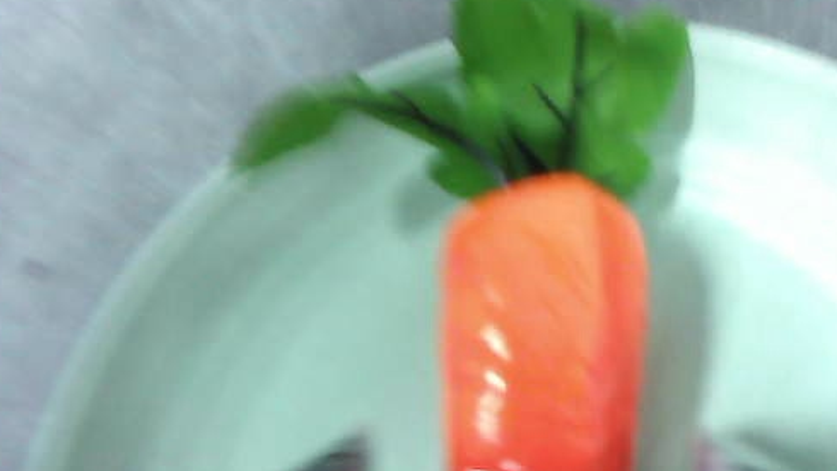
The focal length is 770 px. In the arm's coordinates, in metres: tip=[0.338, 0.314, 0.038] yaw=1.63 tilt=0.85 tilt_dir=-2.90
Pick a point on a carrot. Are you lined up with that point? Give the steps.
Carrot: pixel (545, 258)
Going straight down, the gripper lands at: (533, 448)
Error right in the image ≈ 0.006 m
Error up in the image ≈ 0.027 m
Image right, in the arm's axes = (cos(yaw), sin(yaw)) = (cos(1.63), sin(1.63)) = (-0.059, 0.998)
Image up, in the arm's axes = (-sin(yaw), cos(yaw)) = (-0.998, -0.059)
Move = error right × image right + error up × image up = 0.006 × (-0.059, 0.998) + 0.027 × (-0.998, -0.059) = (-0.027, 0.004) m
New position = tip + move = (0.338, 0.314) + (-0.027, 0.004) = (0.311, 0.318) m
Length of the move = √((-0.027)² + 0.004²) = 0.027 m
Lined up (within 0.02 m)? 0.027 ≥ 0.02, so no
